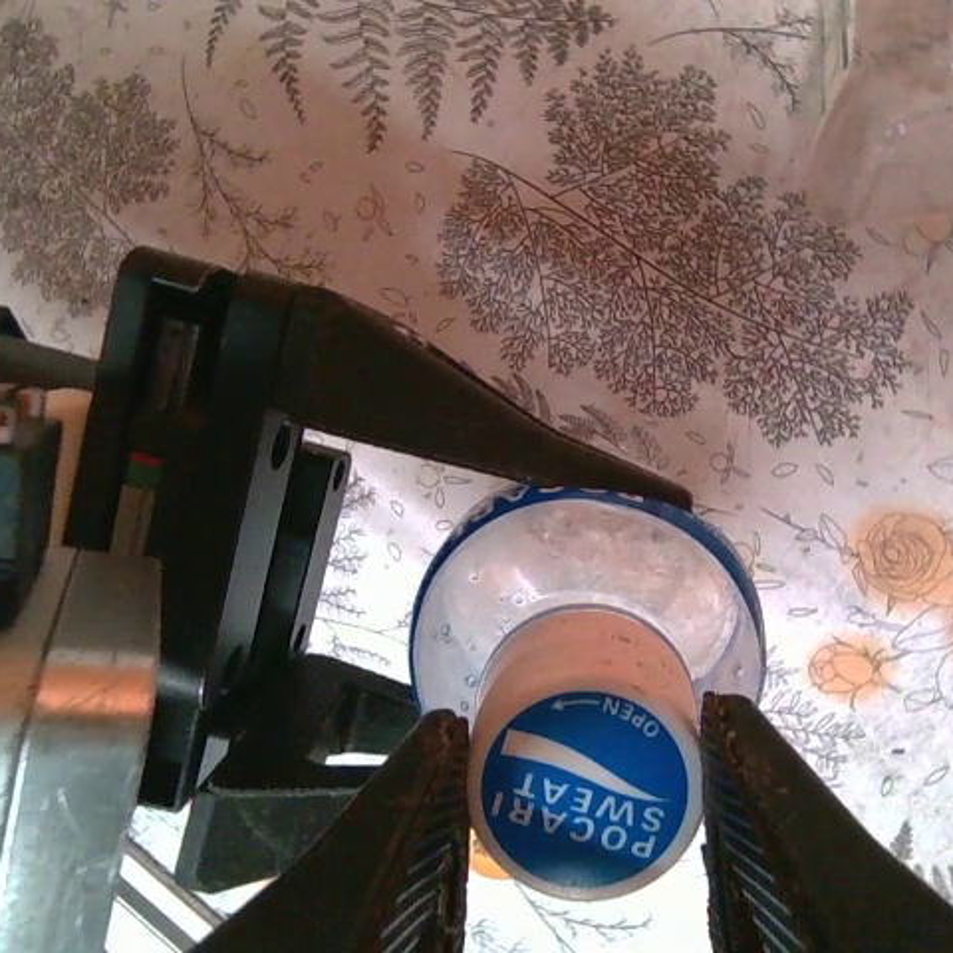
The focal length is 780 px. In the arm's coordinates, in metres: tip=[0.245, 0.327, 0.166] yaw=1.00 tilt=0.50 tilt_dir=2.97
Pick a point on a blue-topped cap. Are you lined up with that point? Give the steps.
Blue-topped cap: at (584, 797)
Going straight down, the gripper lands at: (583, 742)
Error right in the picture ≈ 0.002 m
Error up in the picture ≈ -0.003 m
Picture right, in the arm's axes = (cos(yaw), sin(yaw)) = (cos(1.00), sin(1.00)) = (0.540, 0.841)
Picture up, in the arm's axes = (-sin(yaw), cos(yaw)) = (-0.841, 0.540)
Move = error right × picture right + error up × picture up = 0.002 × (0.540, 0.841) + (-0.003) × (-0.841, 0.540) = (0.004, 0.000) m
New position = tip + move = (0.245, 0.327) + (0.004, 0.000) = (0.249, 0.327) m
Length of the move = √(0.004² + 0.000²) = 0.004 m
Lined up (within 0.02 m)? 0.004 < 0.02, so yes
